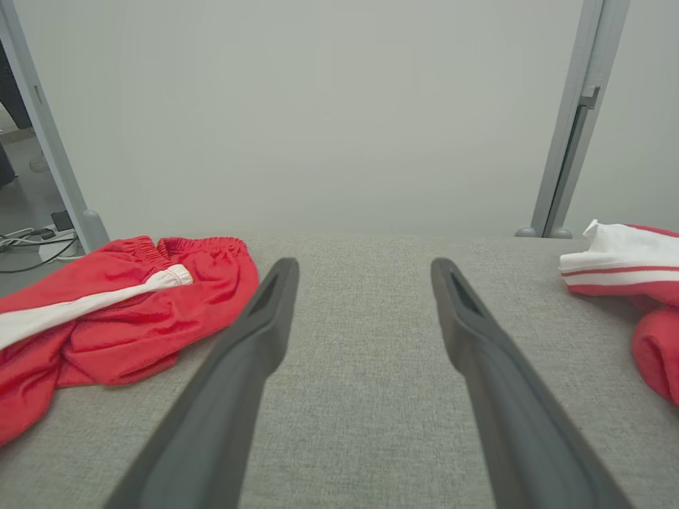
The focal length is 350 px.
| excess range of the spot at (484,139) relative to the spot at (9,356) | 35 cm |
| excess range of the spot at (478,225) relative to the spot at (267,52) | 9 cm |
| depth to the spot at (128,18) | 60 cm |
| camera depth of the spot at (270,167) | 69 cm |
